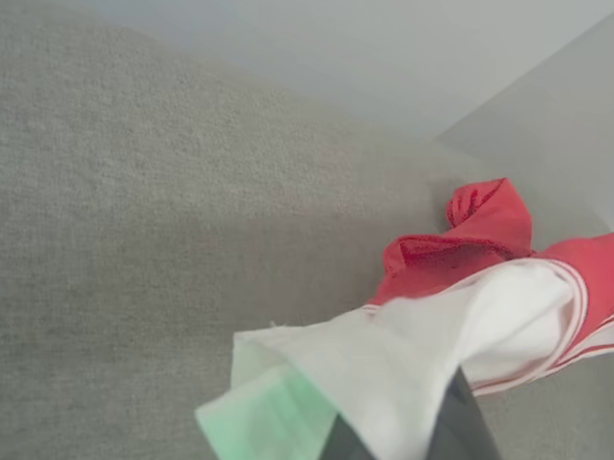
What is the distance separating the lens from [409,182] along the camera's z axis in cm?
38.6

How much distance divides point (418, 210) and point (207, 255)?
0.182 meters

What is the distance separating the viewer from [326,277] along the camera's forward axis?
29.0cm

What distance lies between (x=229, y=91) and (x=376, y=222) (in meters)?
0.124

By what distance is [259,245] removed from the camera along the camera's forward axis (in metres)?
0.274

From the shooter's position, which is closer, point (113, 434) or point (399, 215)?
point (113, 434)

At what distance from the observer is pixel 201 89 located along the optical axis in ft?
0.993

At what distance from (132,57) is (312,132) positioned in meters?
0.113

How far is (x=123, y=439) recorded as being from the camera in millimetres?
199

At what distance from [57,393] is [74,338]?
21mm

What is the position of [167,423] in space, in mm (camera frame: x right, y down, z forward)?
(-55, 77, 209)

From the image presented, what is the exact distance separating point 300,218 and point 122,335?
12.0 centimetres

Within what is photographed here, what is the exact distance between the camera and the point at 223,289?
0.250 meters

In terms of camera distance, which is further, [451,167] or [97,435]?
[451,167]

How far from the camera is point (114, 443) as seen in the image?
196mm

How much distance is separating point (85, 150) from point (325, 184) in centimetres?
13.8

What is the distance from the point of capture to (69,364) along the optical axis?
20.0cm

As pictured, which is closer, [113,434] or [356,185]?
[113,434]

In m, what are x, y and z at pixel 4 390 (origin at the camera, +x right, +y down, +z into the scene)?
(-0.101, 0.055, 0.187)

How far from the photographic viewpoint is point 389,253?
320mm

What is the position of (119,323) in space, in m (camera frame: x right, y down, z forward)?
(-0.074, 0.038, 0.217)
